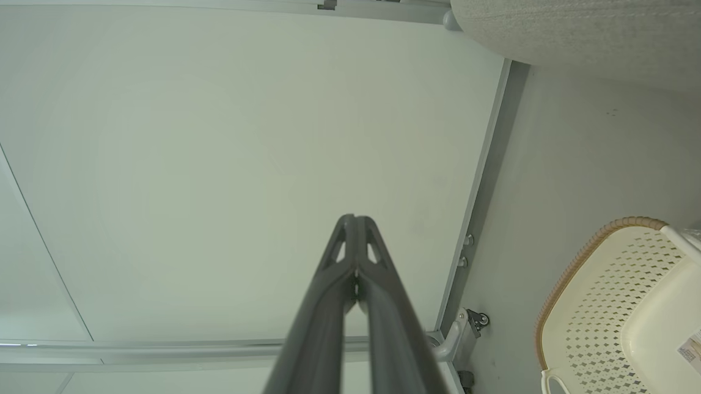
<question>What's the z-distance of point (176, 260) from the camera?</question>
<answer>I'd say 78.2 cm.</answer>
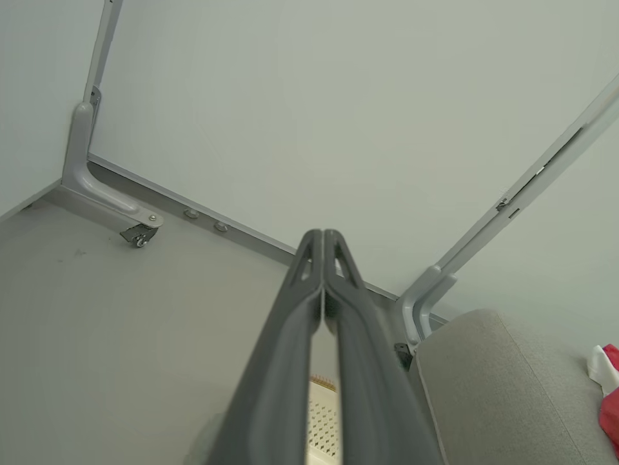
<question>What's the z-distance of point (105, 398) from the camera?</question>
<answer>I'd say 47.0 cm.</answer>
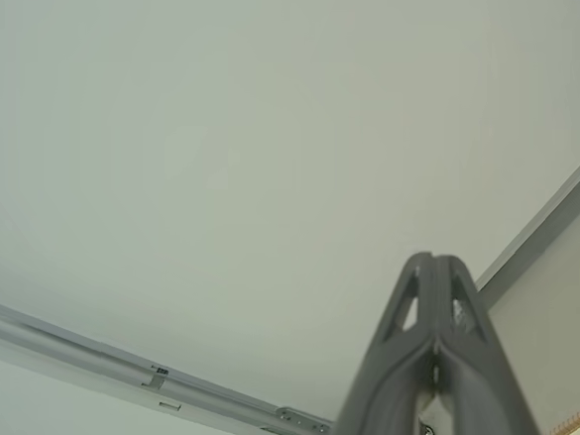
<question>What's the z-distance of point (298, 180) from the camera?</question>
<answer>I'd say 80.9 cm.</answer>
